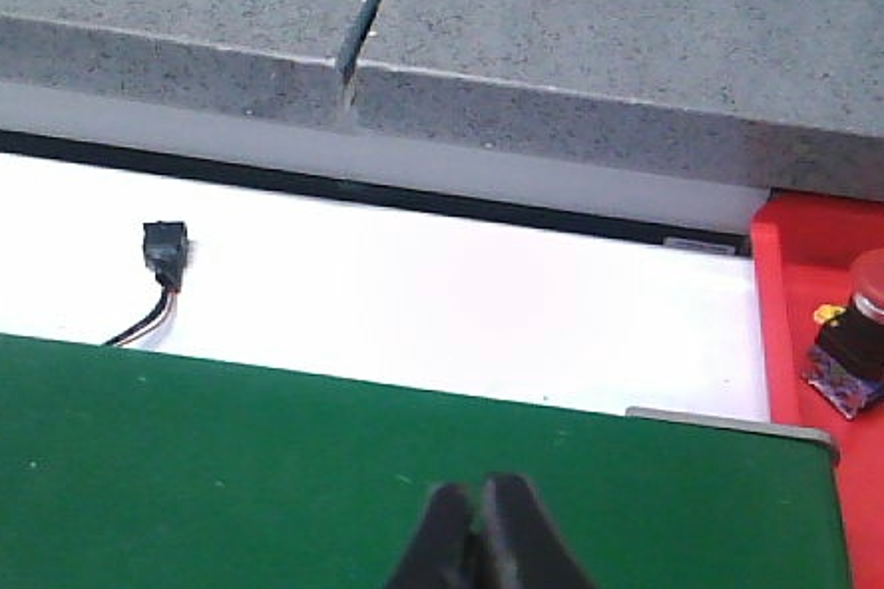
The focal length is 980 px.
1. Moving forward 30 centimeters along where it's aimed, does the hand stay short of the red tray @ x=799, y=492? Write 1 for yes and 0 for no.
0
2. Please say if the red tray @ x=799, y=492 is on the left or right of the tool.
right
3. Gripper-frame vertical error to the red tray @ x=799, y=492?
down 12.0 centimeters
